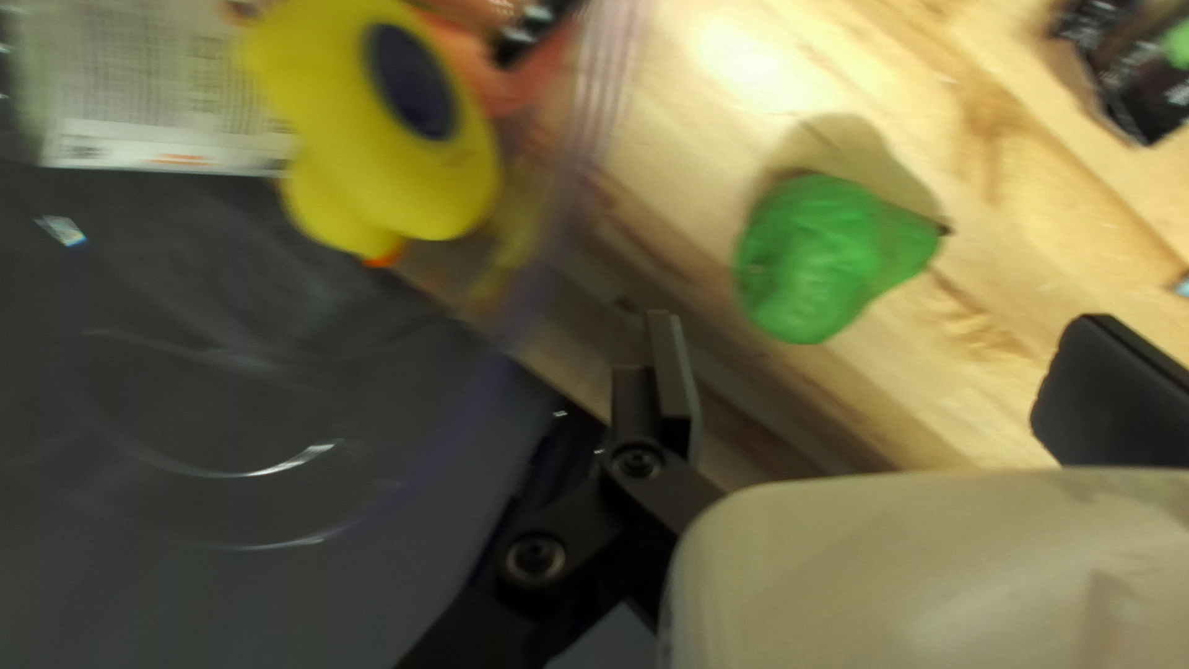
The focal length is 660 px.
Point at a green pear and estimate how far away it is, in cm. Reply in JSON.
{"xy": [823, 259], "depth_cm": 26.2}
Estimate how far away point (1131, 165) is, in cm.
26.8
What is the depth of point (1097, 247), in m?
0.292
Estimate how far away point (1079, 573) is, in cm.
6.6
